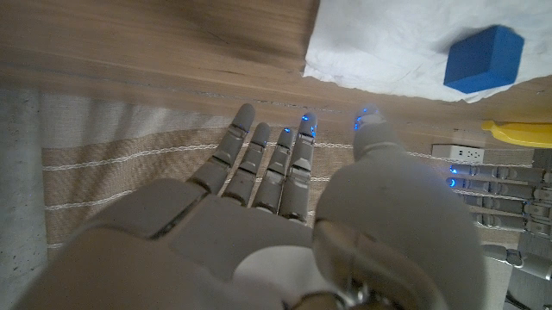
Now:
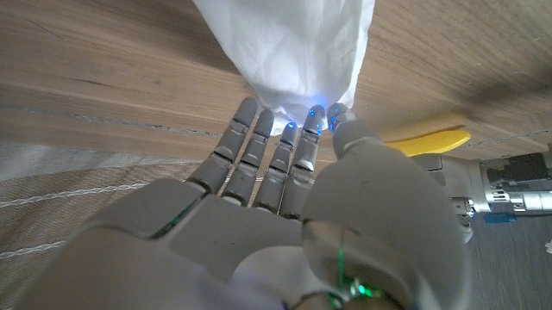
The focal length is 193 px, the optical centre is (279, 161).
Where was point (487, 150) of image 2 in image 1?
out of view
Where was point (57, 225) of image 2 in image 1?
[179, 171]
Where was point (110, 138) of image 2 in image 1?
[217, 106]
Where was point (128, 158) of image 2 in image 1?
[223, 120]
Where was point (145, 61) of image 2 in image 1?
[290, 57]
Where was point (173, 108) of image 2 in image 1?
[288, 89]
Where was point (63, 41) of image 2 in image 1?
[227, 46]
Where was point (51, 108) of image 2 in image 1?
[186, 88]
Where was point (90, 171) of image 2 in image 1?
[196, 131]
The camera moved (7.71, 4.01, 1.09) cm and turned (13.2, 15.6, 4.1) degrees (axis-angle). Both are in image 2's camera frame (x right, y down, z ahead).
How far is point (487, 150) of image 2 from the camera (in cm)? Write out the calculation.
In image 1: out of view, so can't triangulate
Depth by eye ≈ 45.1 cm
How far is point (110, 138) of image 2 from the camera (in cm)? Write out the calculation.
In image 1: (217, 106)
Lens distortion: small
Without the rotation = (217, 106) rotated by (-13.2, -15.6, -4.1) degrees = (153, 155)
Parallax in x = 153 − 110 = 43 px
Pixels from centre = 153 − 279 = -126 px
Depth = (focal length × move right − pixels from centre × move ahead) ÷ parallax = (193 × 7.71 − (-126) × 1.09) ÷ 43 = (1488.03 − (-137.34)) ÷ 43 = 1625.37 ÷ 43 = 37.8 cm
